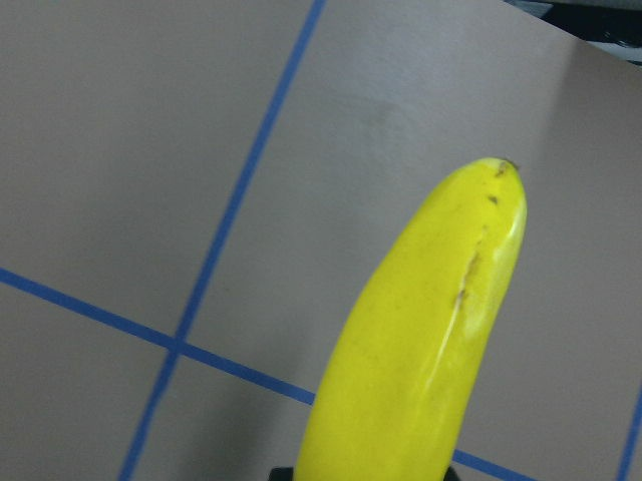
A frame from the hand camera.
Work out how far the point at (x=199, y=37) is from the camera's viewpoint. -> 410 millimetres
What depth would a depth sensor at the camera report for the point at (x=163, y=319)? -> 384 millimetres
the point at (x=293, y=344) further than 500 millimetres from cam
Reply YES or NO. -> NO
